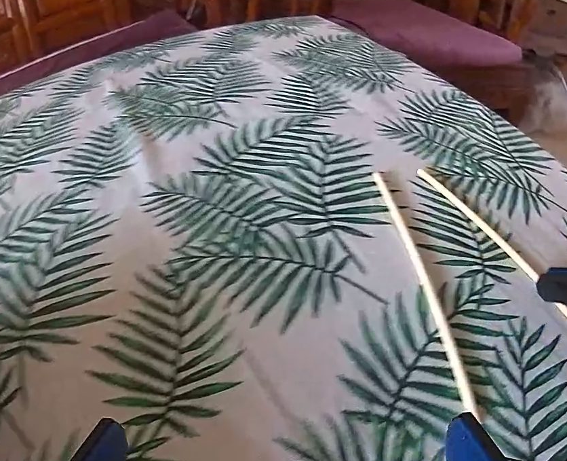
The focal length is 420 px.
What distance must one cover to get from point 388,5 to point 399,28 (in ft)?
1.083

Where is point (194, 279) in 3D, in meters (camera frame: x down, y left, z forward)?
(0.027, 0.051, 0.236)

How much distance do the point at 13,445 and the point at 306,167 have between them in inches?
10.47

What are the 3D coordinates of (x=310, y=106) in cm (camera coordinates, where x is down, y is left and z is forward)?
(-12.0, -2.6, 39.0)

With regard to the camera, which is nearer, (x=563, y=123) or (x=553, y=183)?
(x=553, y=183)

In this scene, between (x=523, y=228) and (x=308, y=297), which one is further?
(x=523, y=228)

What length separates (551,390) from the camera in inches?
7.15

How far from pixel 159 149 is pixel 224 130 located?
0.191 feet

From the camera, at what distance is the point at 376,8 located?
1061mm

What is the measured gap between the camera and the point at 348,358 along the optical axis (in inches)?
7.86

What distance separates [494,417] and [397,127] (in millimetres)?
268

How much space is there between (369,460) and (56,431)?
0.504 ft

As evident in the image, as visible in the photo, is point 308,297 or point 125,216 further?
point 125,216

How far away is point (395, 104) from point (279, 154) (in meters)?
0.153

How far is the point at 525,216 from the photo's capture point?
28.4 cm

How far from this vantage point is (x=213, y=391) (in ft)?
0.610

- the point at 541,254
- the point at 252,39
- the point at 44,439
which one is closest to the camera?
the point at 44,439

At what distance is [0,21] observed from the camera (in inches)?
33.69

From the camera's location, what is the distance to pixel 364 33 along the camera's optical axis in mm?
823

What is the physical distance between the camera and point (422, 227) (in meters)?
0.270

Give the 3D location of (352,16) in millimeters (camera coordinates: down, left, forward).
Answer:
(-543, -166, 941)

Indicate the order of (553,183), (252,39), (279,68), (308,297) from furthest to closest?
(252,39)
(279,68)
(553,183)
(308,297)

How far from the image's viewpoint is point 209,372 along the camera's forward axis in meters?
0.193
